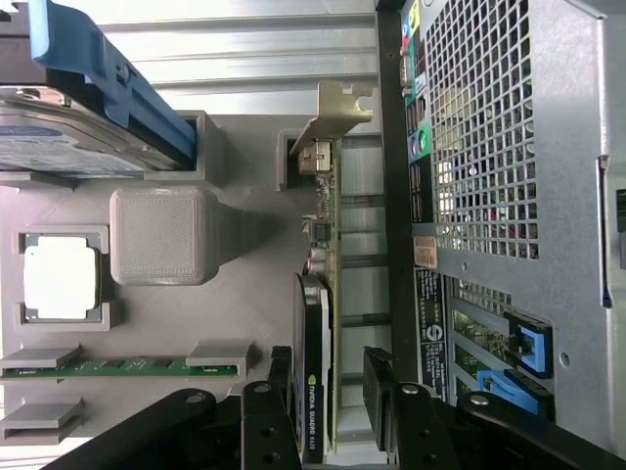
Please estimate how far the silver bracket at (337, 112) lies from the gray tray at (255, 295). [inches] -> 5.9
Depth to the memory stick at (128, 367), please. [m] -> 0.234
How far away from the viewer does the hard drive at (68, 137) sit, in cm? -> 13.9
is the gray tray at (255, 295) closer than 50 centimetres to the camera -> yep
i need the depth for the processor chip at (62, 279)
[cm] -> 23.0
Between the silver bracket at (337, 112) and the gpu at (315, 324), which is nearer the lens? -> silver bracket
